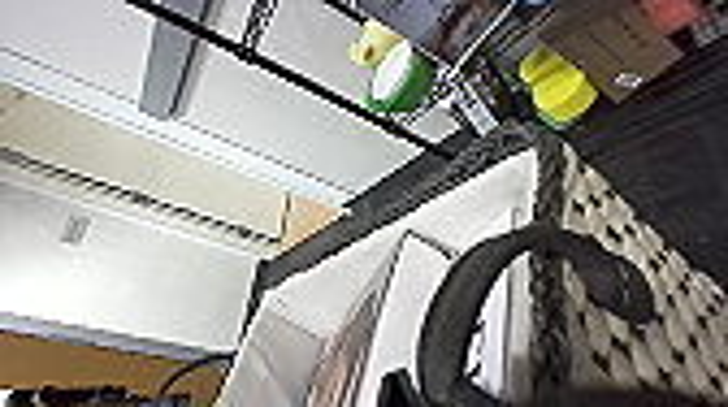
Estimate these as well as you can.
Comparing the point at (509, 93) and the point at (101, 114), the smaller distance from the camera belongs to the point at (509, 93).
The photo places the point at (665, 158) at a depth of 3 feet.
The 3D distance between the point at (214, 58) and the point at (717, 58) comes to 5 feet.
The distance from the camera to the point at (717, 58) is 3 feet.
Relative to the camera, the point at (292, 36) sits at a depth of 4 feet.
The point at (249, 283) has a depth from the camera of 10 feet.
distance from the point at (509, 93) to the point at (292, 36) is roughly 2 feet
